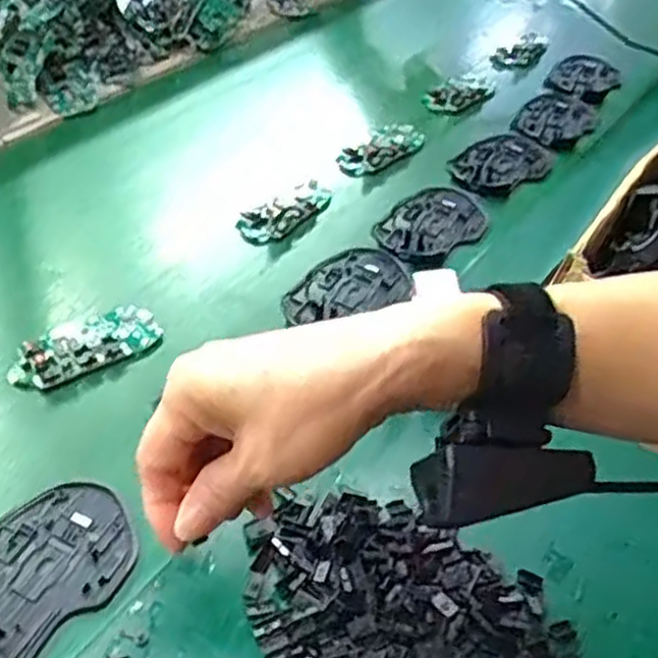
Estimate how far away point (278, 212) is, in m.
0.645
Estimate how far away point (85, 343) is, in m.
0.511
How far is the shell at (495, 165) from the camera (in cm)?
75.0
